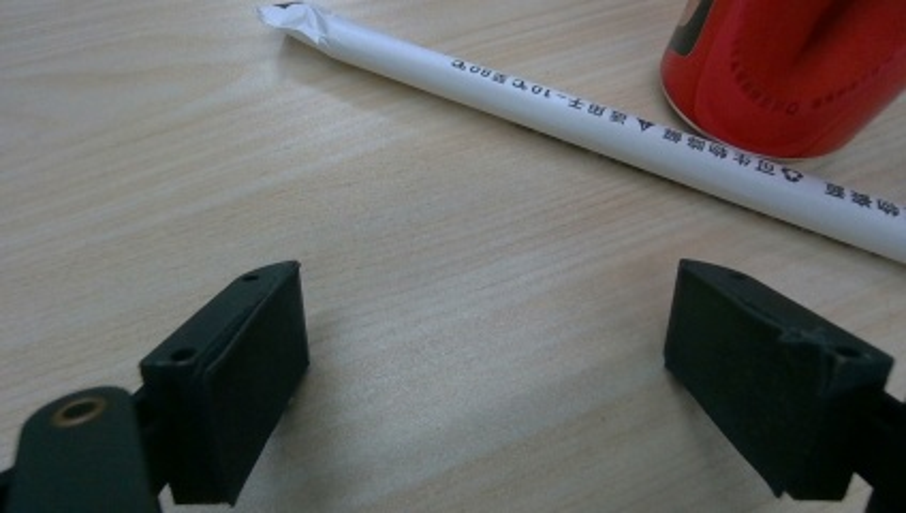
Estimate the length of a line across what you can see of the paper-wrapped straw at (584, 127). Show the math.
Physical size ≈ 1.1 cm
Edges: (579, 143), (593, 103)
Apparent size = √((593 − 579)² + (143 − 103)²) = 42 px
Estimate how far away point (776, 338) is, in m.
0.07
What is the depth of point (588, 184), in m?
0.13
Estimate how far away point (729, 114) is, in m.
0.12
